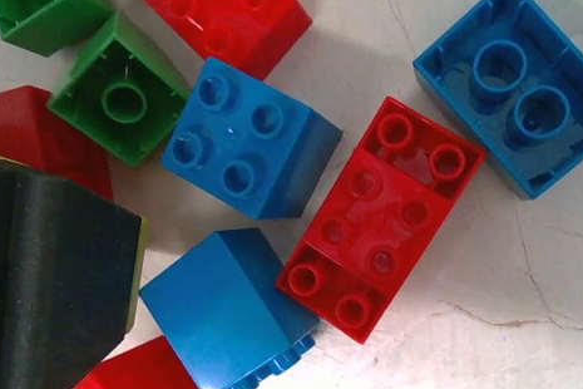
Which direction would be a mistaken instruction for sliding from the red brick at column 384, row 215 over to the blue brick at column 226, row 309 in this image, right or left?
Right.
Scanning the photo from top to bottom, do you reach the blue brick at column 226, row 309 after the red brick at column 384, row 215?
Yes.
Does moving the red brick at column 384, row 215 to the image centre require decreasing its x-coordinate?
Yes.
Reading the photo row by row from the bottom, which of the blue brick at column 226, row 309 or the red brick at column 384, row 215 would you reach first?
The blue brick.
